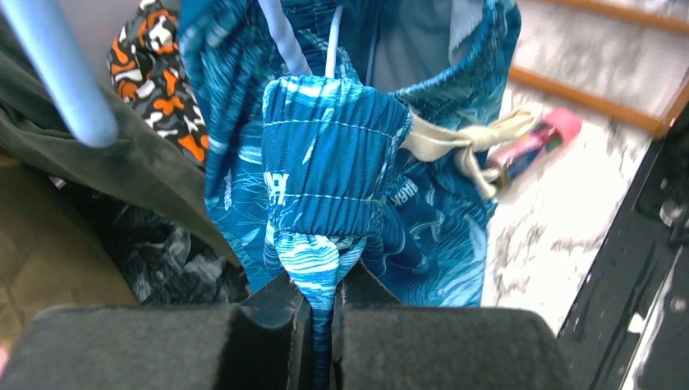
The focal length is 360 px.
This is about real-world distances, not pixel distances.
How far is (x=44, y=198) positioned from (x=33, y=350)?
370mm

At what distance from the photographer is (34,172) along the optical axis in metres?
0.319

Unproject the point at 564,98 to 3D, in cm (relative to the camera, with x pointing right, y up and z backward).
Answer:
(28.4, 12.5, -45.1)

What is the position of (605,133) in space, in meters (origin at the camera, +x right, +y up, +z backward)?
(0.326, 0.077, -0.435)

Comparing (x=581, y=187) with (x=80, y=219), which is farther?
(x=581, y=187)

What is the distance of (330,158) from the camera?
93mm

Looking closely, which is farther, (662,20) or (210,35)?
(662,20)

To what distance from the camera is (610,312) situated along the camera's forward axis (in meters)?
0.347

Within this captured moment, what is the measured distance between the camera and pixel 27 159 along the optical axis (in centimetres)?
29.4

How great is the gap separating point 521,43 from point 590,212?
0.913 feet

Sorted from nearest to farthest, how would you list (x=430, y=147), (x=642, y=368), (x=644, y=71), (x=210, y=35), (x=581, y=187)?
(x=210, y=35) < (x=430, y=147) < (x=642, y=368) < (x=581, y=187) < (x=644, y=71)

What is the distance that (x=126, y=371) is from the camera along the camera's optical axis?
0.030 metres

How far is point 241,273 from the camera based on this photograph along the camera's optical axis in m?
0.416

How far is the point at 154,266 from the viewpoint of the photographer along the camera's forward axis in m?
0.387

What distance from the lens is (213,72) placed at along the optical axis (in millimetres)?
134

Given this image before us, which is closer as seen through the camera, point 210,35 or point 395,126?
point 395,126

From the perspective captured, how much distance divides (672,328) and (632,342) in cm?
3.9

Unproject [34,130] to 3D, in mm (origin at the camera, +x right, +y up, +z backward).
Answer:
(-176, 36, -202)

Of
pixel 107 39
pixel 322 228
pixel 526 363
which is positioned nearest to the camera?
pixel 526 363

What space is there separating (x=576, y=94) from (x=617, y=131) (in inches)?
2.63

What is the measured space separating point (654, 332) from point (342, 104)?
0.410 m

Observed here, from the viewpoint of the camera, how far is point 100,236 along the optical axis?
15.63 inches

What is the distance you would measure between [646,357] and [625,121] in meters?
0.268
